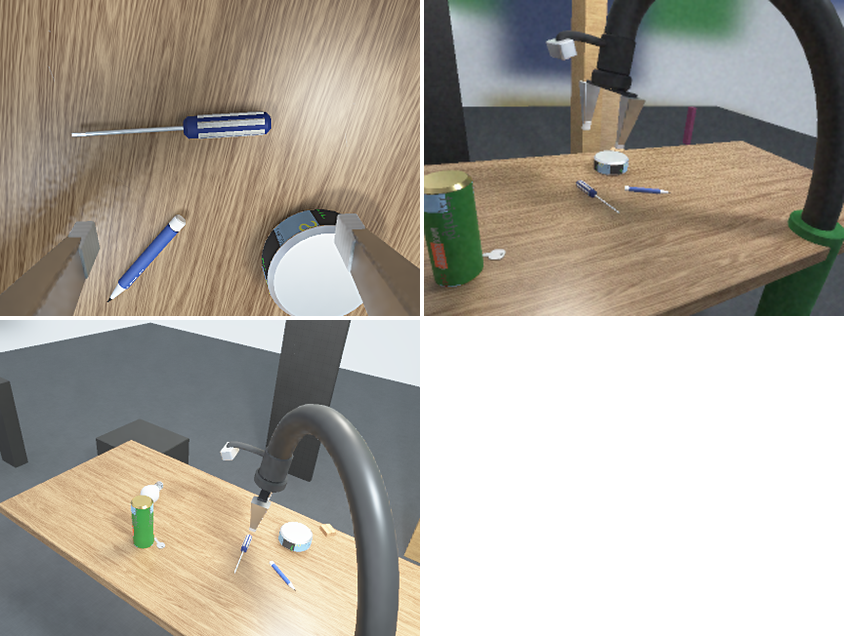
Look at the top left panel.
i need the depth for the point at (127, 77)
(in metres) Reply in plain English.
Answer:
Looking through the camera, the point at (127, 77) is about 0.256 m away.
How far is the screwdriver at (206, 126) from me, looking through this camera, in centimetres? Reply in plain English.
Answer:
The distance from the camera to the screwdriver at (206, 126) is 25.1 cm.
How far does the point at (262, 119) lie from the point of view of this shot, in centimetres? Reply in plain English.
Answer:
Along the camera's viewing axis, the point at (262, 119) is 25.1 cm out.
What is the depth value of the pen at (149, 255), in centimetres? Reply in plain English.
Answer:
Relative to the camera, the pen at (149, 255) sits at a depth of 28.8 cm.
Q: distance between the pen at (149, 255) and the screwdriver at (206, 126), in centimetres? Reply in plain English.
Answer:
A string stretched from the pen at (149, 255) to the screwdriver at (206, 126) would measure 11.4 cm.
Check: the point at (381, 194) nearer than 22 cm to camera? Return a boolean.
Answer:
False
